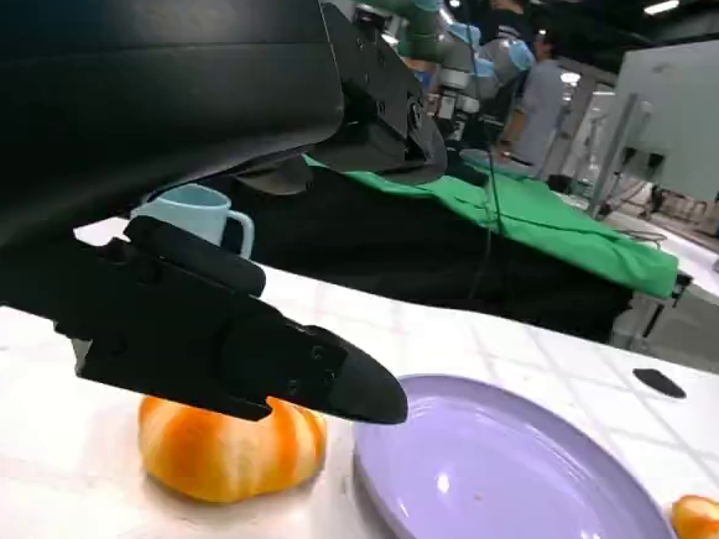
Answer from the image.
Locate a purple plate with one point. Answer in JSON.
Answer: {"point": [506, 481]}
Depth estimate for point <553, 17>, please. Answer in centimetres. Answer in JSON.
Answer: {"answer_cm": 483.8}
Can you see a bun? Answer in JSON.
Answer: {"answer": true}
